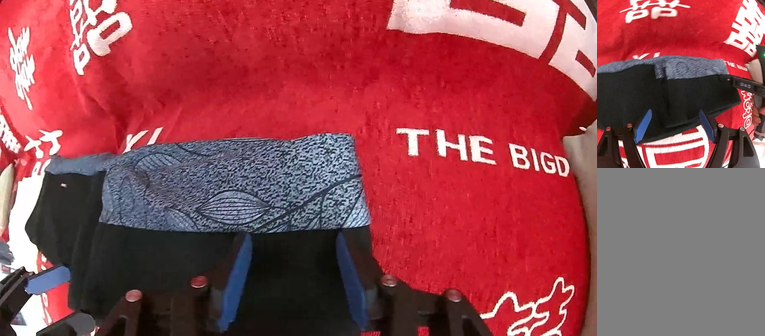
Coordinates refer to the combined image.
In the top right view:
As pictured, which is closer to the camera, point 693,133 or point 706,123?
point 706,123

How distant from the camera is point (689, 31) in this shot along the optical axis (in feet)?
0.70

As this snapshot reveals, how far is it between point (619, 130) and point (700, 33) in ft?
1.01

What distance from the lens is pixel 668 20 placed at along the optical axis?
0.17 meters

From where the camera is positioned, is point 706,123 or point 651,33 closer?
point 706,123

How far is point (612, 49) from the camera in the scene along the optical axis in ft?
0.64

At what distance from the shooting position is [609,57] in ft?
0.70

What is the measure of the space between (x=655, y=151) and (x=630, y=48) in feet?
1.11

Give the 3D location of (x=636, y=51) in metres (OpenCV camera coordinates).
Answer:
(-0.162, -0.124, 0.244)

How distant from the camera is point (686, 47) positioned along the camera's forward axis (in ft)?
0.93

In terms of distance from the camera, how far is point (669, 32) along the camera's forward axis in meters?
0.21

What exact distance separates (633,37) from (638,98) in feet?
0.63

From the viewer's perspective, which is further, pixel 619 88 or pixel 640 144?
pixel 619 88

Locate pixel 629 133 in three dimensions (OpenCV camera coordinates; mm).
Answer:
(-50, 48, 55)

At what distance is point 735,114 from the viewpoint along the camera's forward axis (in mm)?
227

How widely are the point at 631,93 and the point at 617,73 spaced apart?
99 mm

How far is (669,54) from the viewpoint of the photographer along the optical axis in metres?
0.27
